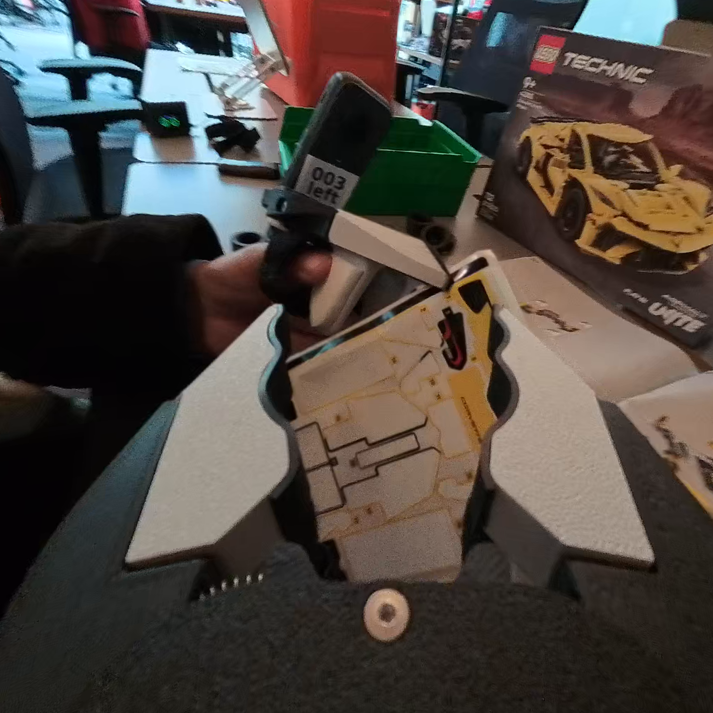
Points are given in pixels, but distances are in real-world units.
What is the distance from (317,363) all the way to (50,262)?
203 mm

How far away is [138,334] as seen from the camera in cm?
26.7

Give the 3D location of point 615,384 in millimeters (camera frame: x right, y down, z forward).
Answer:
(252, 27, 352)

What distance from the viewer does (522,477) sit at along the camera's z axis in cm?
7.0

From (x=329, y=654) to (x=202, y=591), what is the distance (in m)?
0.02

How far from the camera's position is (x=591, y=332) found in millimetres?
421

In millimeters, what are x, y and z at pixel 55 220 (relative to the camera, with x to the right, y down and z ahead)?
(-665, -307, 933)

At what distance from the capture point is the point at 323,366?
168 mm

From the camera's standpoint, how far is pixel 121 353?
274mm

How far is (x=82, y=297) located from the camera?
0.853ft

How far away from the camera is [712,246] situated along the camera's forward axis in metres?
0.38

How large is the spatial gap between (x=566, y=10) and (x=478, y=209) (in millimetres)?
793

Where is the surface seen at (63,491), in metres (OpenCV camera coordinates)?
(-0.183, 0.085, 0.268)

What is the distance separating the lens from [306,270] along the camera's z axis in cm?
20.3

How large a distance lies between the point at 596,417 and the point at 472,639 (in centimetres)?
5.5

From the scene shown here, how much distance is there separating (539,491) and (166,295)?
254 millimetres

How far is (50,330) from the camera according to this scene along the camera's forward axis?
0.27m

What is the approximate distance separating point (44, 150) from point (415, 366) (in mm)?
2966
